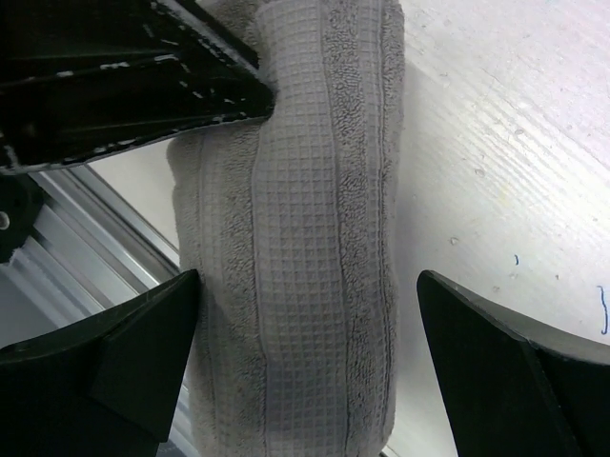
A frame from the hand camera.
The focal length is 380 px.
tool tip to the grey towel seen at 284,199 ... 4 centimeters
